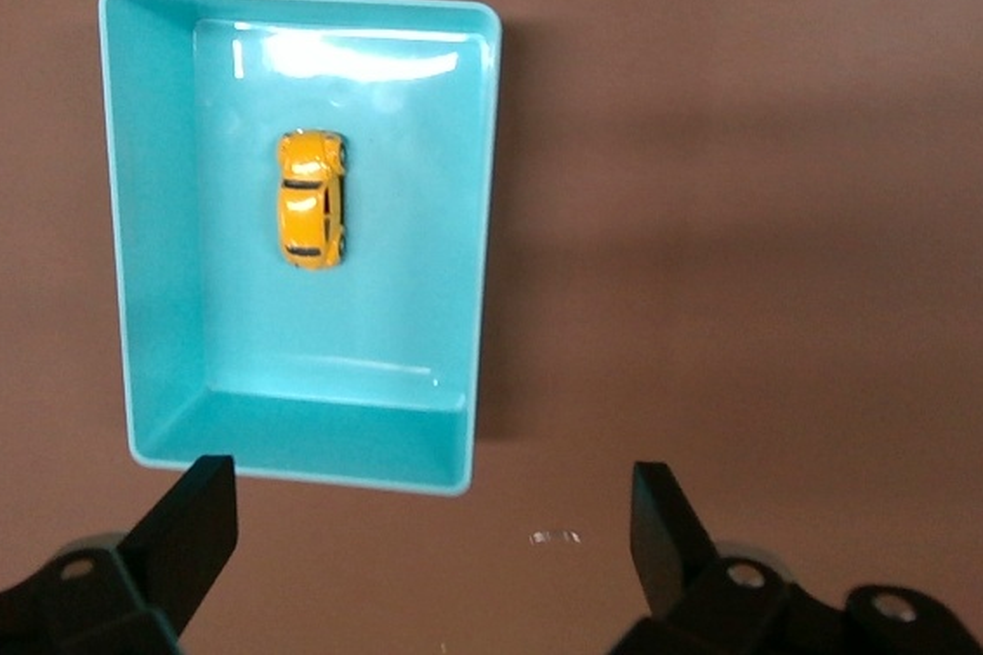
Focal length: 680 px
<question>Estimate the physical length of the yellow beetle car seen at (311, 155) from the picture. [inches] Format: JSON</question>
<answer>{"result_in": 4.0}</answer>
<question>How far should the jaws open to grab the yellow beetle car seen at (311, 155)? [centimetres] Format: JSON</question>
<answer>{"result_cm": 4.5}</answer>
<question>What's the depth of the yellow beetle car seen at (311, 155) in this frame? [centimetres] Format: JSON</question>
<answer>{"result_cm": 48.5}</answer>
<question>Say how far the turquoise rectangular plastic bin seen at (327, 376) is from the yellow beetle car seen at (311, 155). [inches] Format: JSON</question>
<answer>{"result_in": 7.4}</answer>
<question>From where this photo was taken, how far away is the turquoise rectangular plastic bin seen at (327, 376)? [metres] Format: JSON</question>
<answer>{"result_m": 0.557}</answer>
